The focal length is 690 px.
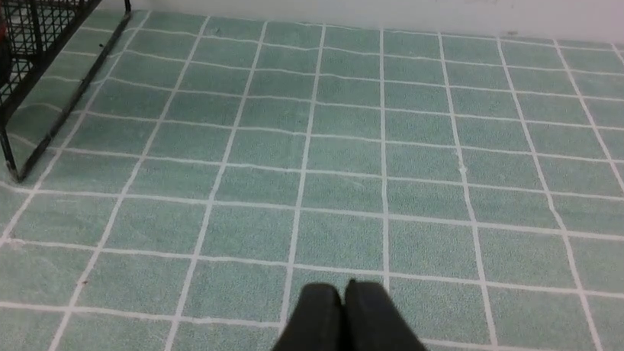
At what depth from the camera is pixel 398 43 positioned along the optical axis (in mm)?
550

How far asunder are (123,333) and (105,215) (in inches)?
3.27

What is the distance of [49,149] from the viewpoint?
1.362 ft

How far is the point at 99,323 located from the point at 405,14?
0.364m

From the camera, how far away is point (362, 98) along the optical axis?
0.479 meters

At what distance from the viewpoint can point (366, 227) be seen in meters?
0.365

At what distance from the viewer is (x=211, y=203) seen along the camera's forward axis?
377mm

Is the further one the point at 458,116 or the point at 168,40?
the point at 168,40

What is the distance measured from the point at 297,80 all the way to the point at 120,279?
21.8 centimetres

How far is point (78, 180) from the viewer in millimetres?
389

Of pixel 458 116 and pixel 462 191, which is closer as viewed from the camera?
pixel 462 191

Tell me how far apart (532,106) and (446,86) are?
6.1 centimetres

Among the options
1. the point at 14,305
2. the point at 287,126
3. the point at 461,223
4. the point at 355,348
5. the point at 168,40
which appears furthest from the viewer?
the point at 168,40

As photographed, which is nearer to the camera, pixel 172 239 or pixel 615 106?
pixel 172 239

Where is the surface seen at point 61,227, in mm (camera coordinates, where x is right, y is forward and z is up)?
(-128, 358, -26)

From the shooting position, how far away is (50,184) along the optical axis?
0.386m

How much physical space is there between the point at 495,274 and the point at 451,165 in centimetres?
9.2

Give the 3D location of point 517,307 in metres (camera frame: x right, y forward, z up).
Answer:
(0.096, 0.324, -0.061)

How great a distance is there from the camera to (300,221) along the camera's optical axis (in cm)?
36.6

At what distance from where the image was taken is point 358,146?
429mm

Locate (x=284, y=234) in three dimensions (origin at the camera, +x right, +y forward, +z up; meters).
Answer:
(-0.014, 0.358, -0.031)

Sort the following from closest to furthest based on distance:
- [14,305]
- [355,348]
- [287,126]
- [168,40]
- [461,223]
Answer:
1. [355,348]
2. [14,305]
3. [461,223]
4. [287,126]
5. [168,40]

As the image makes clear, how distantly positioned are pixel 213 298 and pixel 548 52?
356 millimetres
